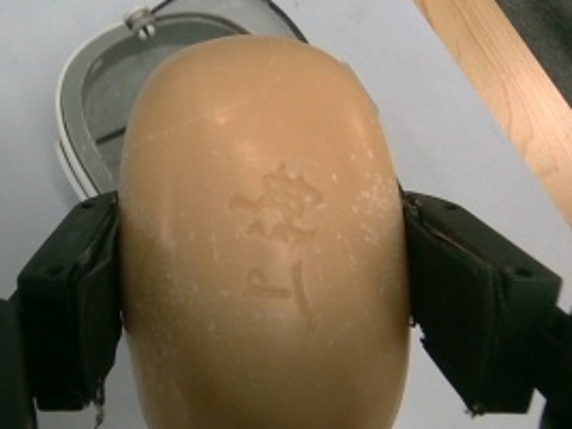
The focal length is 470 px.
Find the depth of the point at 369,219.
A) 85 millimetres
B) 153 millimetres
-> A) 85 millimetres
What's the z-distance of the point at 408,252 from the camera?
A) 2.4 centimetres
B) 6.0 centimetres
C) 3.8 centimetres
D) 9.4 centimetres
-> D) 9.4 centimetres
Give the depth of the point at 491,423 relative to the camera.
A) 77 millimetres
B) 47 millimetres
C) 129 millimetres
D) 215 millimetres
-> D) 215 millimetres
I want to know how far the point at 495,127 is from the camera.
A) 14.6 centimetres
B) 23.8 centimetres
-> B) 23.8 centimetres
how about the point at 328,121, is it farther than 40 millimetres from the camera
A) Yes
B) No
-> A) Yes
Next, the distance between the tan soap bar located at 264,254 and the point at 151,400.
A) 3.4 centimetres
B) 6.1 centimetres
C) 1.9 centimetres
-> A) 3.4 centimetres
